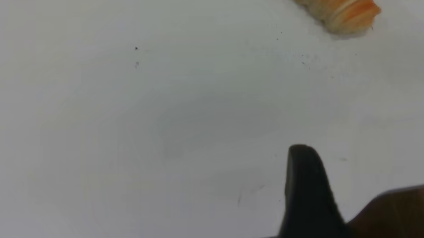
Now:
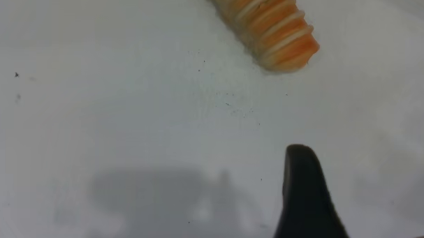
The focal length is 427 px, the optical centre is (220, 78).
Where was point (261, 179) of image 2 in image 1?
[338, 121]
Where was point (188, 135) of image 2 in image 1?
[271, 87]
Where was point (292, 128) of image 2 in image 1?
[362, 80]
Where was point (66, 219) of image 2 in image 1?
[174, 151]
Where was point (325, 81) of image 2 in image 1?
[389, 42]
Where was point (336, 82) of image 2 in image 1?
[400, 43]
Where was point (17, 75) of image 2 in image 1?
[136, 48]
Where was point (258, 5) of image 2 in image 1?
out of view
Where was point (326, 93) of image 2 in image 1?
[391, 51]
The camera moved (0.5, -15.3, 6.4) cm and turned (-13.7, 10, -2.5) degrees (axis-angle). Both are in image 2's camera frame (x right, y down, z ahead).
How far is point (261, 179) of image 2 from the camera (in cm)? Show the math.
Match in image 1: (338, 121)
Lens distortion: small
Corrected for the turn = (338, 121) rotated by (13.7, -10, 2.5) degrees = (261, 22)
Disparity in y = 22 - 179 = -157 px
Pixels from centre = 22 - 78 = -56 px
Depth = (focal length · move down - pixels from centre · move ahead) / disparity = (427 · (-15.3) - (-56) · 6.4) / (-157) = (-6533.1 - (-358.4)) / (-157) = -6174.7 / (-157) = 39.3 cm
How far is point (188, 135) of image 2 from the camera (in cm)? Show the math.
Match in image 1: (271, 87)
Lens distortion: small
Corrected for the turn = (271, 87) rotated by (13.7, -10, 2.5) degrees = (198, -16)
Disparity in y = -16 - 135 = -151 px
Pixels from centre = -16 - 78 = -94 px
Depth = (focal length · move down - pixels from centre · move ahead) / disparity = (427 · (-15.3) - (-94) · 6.4) / (-151) = (-6533.1 - (-601.6)) / (-151) = -5931.5 / (-151) = 39.3 cm
